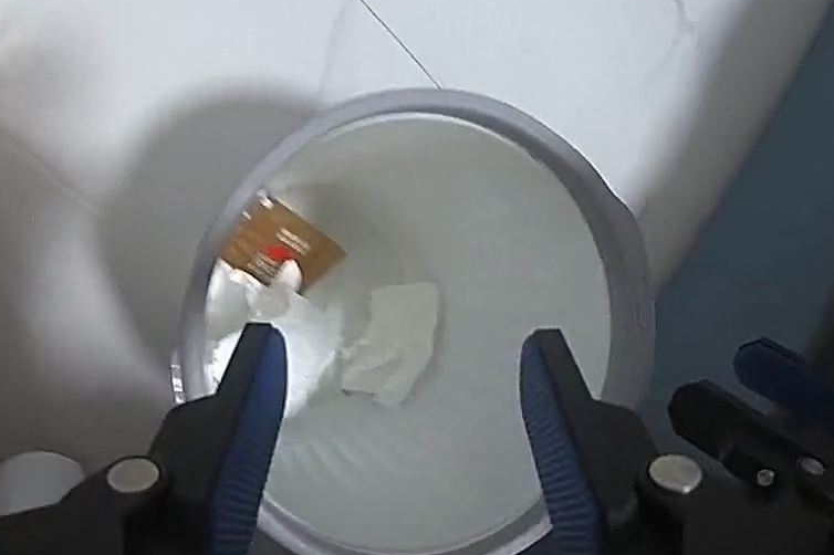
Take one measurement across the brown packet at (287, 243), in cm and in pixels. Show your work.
True span ≈ 4.8 cm
Opposite edges: (265, 284), (302, 218)
Span in the image = sqrt((302 - 265)^2 + (284 - 218)^2) = 76 px
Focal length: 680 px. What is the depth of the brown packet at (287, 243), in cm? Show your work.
Depth = focal length * true span / span in the image = 680 * 4.8 / 76 = 42.9 cm
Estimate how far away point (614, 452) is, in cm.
9.0
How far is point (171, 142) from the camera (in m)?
0.435
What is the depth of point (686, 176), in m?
0.585
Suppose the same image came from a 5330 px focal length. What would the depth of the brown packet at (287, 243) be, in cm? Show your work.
Depth = focal length * true span / span in the image = 5330 * 4.8 / 76 = 336.6 cm
